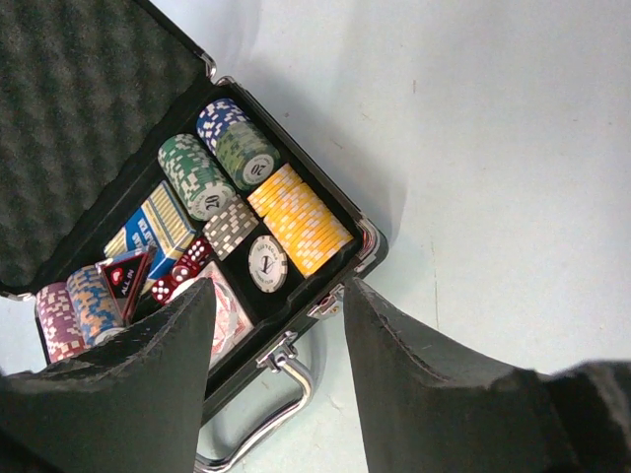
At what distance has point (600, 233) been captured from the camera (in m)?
0.232

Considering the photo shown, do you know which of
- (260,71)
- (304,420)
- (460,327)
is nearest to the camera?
(460,327)

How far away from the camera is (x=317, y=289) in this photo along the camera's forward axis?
0.842 ft

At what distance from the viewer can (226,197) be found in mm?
329

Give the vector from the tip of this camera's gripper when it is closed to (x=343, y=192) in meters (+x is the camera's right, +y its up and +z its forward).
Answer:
(0.031, 0.047, 0.132)

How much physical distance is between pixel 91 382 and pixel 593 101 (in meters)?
0.284

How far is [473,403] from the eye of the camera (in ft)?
0.162

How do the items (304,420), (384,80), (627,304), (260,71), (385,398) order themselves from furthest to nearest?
(260,71)
(384,80)
(304,420)
(627,304)
(385,398)

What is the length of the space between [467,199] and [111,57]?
10.91 inches

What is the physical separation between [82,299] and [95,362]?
0.310 m

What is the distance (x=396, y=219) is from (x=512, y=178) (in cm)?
7.1

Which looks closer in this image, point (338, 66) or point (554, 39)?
point (554, 39)

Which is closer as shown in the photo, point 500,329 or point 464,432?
point 464,432

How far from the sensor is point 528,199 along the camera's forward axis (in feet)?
0.824

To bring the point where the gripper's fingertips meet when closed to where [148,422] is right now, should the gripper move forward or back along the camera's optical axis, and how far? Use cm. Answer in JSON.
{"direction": "back", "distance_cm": 7.4}

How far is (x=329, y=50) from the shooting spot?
0.348 m

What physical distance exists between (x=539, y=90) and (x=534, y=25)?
0.152ft

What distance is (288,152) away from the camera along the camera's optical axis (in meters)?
0.305

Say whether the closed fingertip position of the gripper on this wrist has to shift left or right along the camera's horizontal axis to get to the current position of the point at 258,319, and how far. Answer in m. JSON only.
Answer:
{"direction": "left", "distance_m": 0.025}

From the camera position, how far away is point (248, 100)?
327mm

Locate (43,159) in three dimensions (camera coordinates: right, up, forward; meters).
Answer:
(-0.226, 0.065, 0.333)

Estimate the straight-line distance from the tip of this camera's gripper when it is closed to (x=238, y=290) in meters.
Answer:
0.155

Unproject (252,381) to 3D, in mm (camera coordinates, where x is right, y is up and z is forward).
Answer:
(-45, -104, 300)

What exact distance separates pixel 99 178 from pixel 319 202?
0.219 meters

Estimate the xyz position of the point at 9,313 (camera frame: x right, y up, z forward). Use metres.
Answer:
(-0.367, -0.093, 0.475)

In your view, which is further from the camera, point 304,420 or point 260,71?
point 260,71

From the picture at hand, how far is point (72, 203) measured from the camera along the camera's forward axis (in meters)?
0.368
